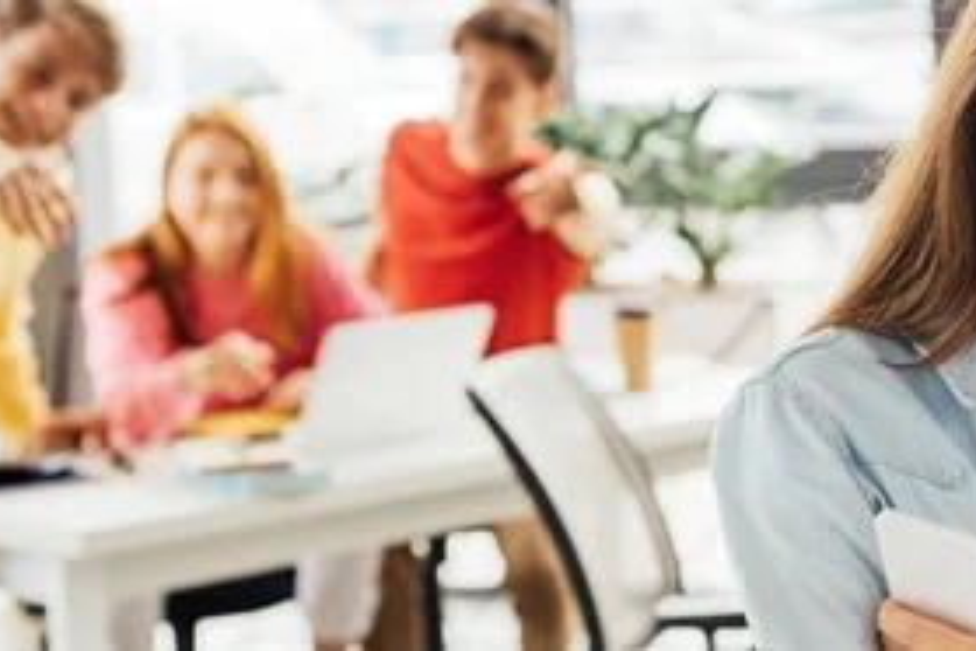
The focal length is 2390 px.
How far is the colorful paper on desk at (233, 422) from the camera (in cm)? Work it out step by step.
Edges: (193, 423), (294, 422)
True size ≈ 13.5 cm
Size in the image = sqrt((294 - 193)^2 + (423 - 422)^2) = 101 px
Distance = focal length * true size / size in the image = 2390 * 13.5 / 101 = 319.5 cm
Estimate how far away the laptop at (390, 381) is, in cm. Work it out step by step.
Edges: (286, 441), (492, 308)
True size ≈ 31.1 cm
Size in the image = sqrt((492 - 286)^2 + (441 - 308)^2) = 245 px
Distance = focal length * true size / size in the image = 2390 * 31.1 / 245 = 303.4 cm
